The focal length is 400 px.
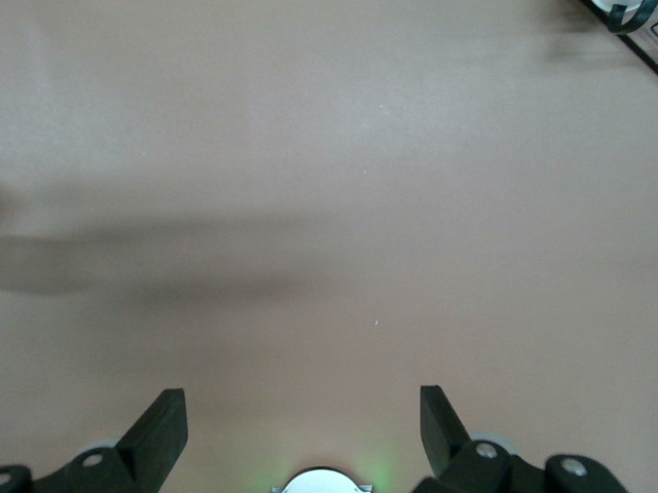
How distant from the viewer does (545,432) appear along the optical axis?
0.70 metres

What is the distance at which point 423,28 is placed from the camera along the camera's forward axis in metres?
0.55

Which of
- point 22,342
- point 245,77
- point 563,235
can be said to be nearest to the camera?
point 245,77

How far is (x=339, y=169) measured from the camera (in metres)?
0.59

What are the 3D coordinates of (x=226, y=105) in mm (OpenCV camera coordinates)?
(-152, -207, 573)

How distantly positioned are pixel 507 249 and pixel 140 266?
581mm

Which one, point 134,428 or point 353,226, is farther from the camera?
point 353,226

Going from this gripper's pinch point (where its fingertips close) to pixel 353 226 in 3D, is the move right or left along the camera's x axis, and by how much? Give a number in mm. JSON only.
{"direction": "right", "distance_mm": 44}

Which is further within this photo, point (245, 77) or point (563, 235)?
point (563, 235)

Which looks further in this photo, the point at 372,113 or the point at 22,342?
the point at 22,342

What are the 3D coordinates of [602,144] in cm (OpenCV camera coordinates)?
(40.3, -15.4, 58.5)

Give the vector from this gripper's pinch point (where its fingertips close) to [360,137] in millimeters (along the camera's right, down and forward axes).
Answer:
(53, -223, 420)

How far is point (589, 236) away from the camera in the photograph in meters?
0.62

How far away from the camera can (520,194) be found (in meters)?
0.60

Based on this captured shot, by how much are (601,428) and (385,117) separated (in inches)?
26.03

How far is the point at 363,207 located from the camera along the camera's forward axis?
0.61 m

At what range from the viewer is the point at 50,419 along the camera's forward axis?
0.70 m

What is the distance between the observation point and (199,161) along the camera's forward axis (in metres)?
0.59

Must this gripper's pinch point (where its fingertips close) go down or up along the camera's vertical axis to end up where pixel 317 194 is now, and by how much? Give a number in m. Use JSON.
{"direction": "up", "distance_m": 0.141}

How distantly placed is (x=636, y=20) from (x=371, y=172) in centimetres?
35.7

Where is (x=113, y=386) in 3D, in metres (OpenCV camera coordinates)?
(-0.377, 0.240, 0.682)

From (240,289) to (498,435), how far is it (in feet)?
1.72

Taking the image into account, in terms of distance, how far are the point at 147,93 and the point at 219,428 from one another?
0.56 metres

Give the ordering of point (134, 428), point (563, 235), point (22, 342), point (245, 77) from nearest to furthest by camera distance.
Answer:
point (134, 428)
point (245, 77)
point (563, 235)
point (22, 342)

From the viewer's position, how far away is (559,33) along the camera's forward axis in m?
0.55

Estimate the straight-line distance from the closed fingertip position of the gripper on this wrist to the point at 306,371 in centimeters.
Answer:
53.2

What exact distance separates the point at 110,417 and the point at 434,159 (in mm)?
702
